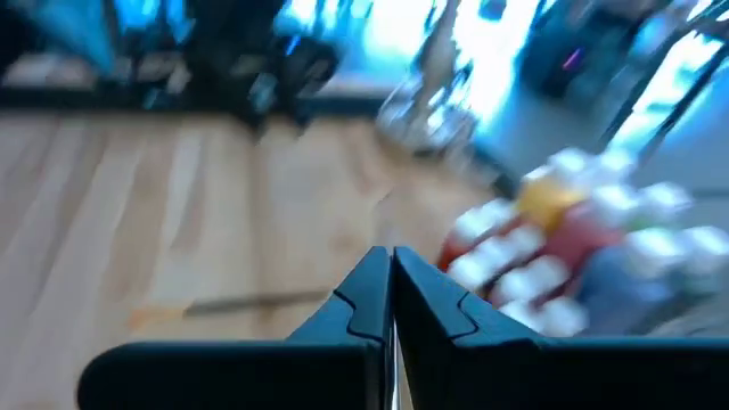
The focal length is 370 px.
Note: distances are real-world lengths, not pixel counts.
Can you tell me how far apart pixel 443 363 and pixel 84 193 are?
0.494 m

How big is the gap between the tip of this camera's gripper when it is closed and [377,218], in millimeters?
363

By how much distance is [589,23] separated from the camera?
9.572 ft

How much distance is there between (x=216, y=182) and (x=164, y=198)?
6.5 centimetres

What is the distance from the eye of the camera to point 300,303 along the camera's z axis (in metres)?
0.360

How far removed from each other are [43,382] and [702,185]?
3.289 m

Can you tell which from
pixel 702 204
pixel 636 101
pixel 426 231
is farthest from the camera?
pixel 636 101

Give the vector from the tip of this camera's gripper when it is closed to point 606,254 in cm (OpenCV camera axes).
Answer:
(16.7, 2.0, 15.9)

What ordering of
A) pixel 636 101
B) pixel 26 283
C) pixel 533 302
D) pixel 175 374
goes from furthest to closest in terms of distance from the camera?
pixel 636 101 > pixel 26 283 > pixel 533 302 > pixel 175 374

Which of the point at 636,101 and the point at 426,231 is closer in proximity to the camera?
the point at 426,231

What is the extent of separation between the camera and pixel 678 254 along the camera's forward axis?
0.239m

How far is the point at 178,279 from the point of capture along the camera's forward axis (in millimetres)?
358

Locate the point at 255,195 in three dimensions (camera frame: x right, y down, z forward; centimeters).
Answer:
(-13.5, -0.8, 46.8)

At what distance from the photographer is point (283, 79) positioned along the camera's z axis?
0.333m

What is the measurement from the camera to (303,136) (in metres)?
0.594

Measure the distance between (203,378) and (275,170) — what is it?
494 millimetres

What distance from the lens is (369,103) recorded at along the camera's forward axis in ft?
2.245

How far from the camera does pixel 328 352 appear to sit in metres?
0.035

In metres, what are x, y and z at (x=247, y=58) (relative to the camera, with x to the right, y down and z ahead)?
(-0.099, -0.122, 0.317)

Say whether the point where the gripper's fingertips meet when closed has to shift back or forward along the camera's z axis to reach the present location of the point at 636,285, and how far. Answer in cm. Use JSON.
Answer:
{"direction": "forward", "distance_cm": 13.9}

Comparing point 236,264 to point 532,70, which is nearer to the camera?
point 236,264

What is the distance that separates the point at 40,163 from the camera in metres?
0.448

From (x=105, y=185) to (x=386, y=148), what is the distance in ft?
1.272

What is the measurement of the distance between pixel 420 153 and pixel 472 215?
25.6 cm

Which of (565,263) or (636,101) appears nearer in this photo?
(565,263)

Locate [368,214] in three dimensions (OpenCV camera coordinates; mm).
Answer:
(7, 17, 473)

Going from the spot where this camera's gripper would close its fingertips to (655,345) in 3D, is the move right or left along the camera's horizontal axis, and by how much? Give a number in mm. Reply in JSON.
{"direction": "right", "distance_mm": 18}
